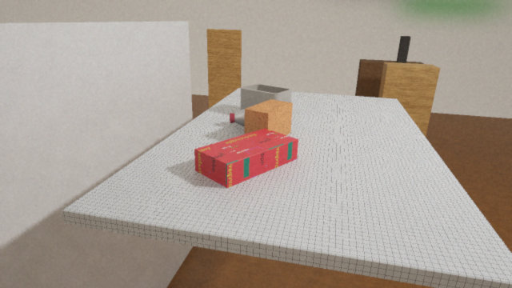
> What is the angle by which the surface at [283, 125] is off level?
About 90°.
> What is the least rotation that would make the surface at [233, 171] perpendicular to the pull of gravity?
About 90°.
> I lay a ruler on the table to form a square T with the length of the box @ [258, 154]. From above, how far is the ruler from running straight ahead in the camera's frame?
About 45°.
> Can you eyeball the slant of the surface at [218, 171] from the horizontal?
About 90°.
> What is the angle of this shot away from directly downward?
About 69°.
